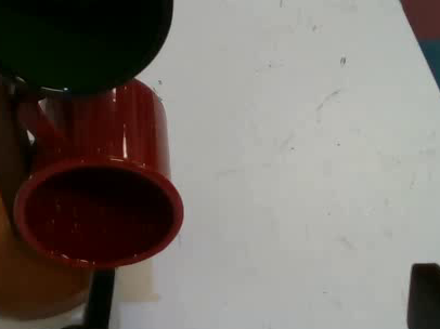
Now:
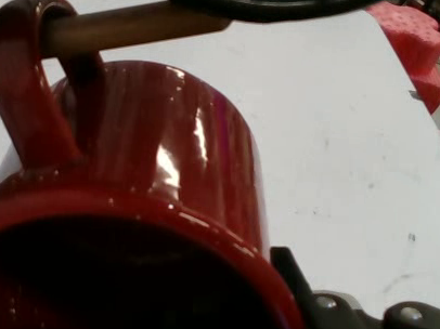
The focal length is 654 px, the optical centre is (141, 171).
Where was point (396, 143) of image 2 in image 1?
out of view
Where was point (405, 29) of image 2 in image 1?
out of view
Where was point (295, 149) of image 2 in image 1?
[254, 18]
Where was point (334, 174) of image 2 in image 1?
[285, 29]
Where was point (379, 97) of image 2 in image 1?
out of view
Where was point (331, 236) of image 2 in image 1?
[281, 81]
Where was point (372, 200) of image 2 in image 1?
[314, 41]
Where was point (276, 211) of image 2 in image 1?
[241, 76]
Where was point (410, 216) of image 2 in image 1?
[343, 44]
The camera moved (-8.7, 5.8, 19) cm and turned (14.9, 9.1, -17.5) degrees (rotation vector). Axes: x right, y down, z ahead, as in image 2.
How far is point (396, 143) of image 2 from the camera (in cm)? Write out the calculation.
Same point in image 1: out of view, so can't triangulate
Estimated depth: about 50.9 cm
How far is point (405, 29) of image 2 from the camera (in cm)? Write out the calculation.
Same point in image 1: out of view, so can't triangulate
Estimated depth: about 86.7 cm
